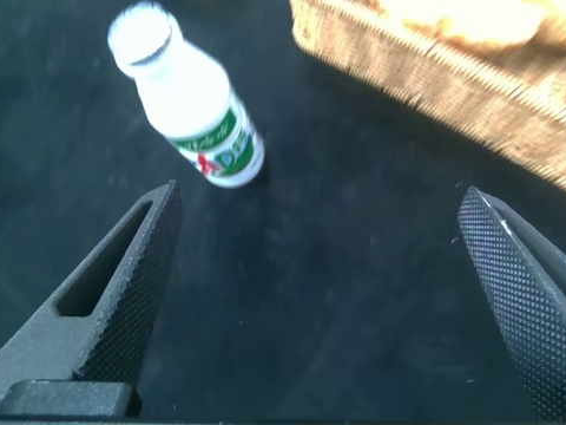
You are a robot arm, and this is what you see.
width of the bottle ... 5.3 centimetres
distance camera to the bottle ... 20.8 centimetres
